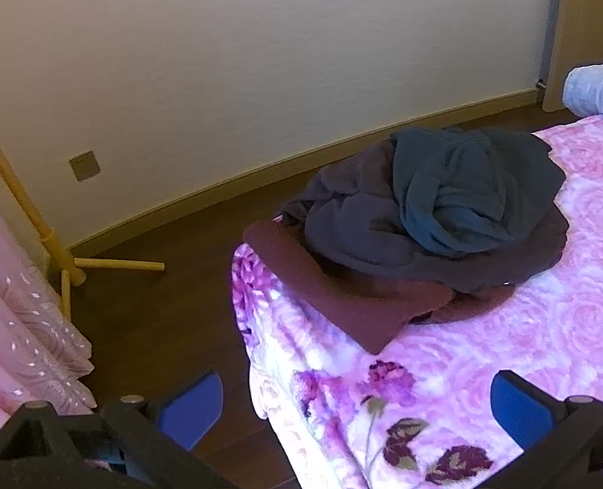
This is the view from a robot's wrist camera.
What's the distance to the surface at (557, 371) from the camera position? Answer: 436 millimetres
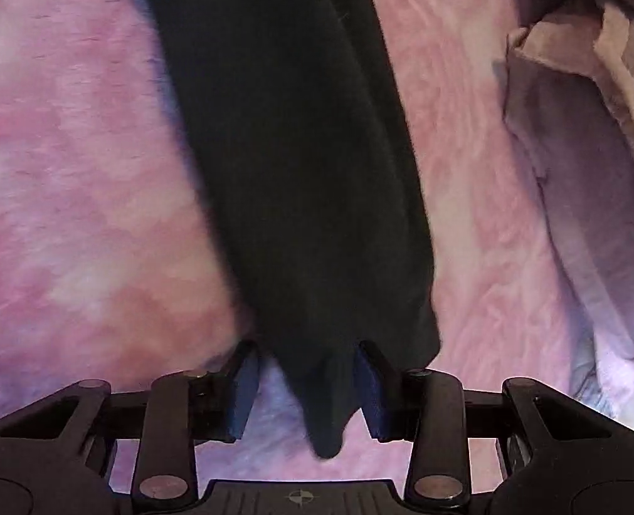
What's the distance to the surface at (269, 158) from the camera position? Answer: 131 millimetres
